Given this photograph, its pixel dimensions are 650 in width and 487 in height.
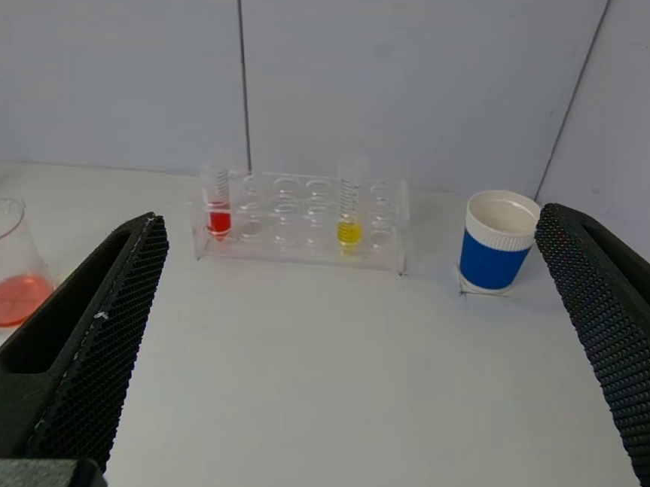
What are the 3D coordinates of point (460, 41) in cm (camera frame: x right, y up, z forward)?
(15.2, 22.8, 55.4)

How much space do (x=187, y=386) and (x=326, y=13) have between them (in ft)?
1.370

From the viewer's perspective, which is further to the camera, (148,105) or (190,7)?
(148,105)

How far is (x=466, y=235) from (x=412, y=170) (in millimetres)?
190

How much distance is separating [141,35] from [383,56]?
28.8 centimetres

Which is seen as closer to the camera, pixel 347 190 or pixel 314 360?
pixel 314 360

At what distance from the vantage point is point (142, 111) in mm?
638

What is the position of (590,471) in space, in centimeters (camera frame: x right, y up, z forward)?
(20.7, -17.7, 38.3)

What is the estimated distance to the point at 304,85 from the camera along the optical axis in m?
0.600

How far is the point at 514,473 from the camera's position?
37.9 centimetres

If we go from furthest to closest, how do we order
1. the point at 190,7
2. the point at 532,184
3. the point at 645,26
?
the point at 532,184
the point at 190,7
the point at 645,26

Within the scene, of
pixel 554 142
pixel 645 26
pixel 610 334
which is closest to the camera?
pixel 610 334

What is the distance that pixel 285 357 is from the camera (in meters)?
0.454

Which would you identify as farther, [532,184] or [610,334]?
[532,184]

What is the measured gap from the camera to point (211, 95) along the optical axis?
0.618 meters

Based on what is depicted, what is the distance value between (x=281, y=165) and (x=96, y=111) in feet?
0.839

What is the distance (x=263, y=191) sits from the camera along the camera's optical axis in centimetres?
65.4

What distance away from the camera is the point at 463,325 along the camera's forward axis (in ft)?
1.614

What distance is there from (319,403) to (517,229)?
0.828 ft

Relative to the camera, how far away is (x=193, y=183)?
67.0cm

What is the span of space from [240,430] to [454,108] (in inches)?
17.49

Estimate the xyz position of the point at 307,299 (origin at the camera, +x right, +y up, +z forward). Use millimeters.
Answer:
(-18, -59, 511)

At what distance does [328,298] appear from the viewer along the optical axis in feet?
1.685
